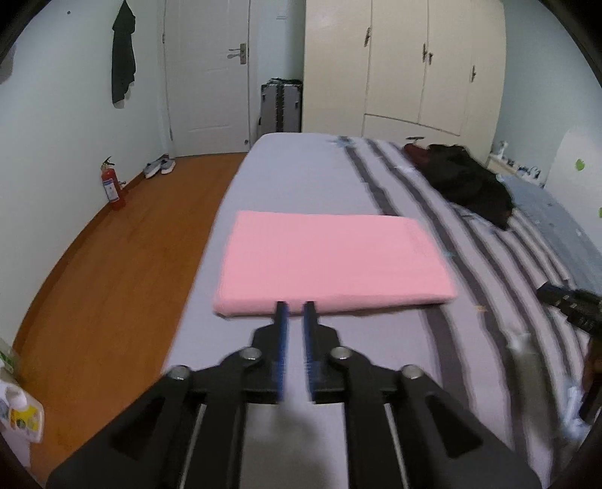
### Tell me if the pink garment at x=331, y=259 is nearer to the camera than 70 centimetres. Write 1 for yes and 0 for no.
1

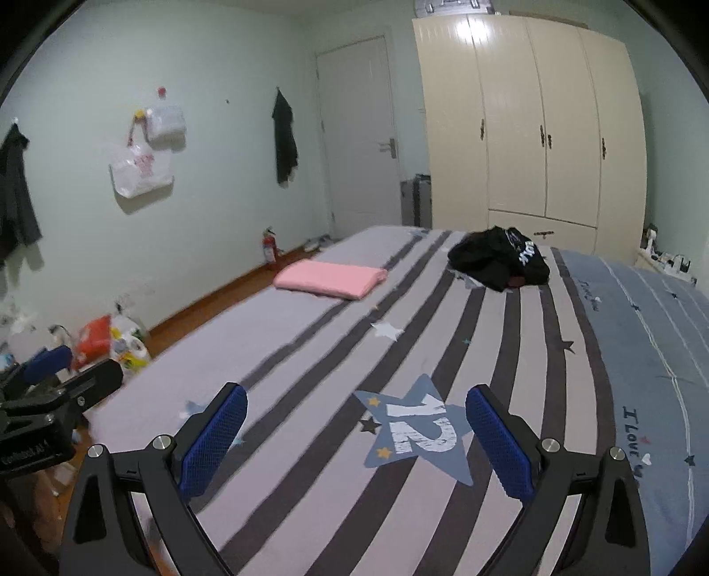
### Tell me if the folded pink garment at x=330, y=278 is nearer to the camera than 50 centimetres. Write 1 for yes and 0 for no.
0

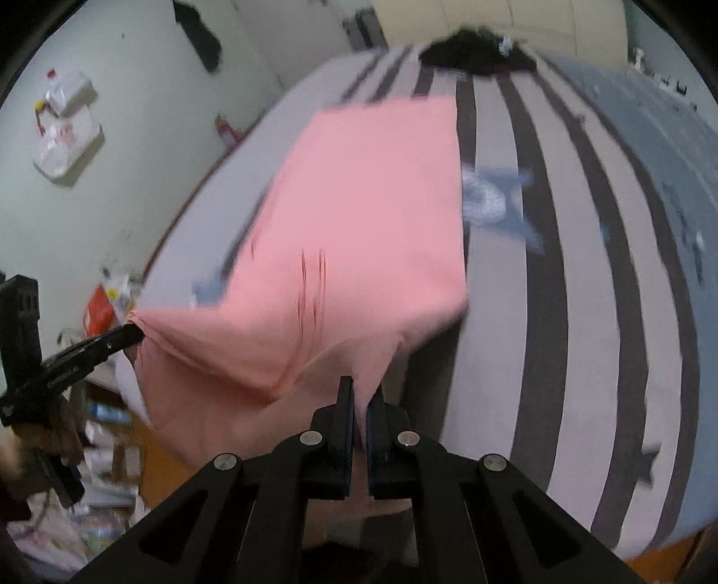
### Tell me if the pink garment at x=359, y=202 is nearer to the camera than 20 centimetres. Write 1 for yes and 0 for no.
0

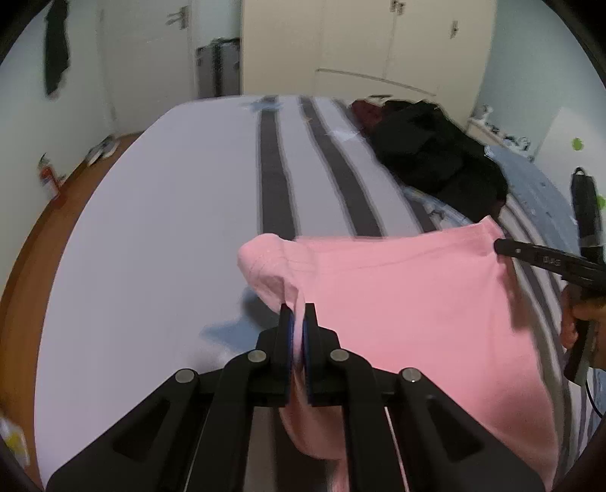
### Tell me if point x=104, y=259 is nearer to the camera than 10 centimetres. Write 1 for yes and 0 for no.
0

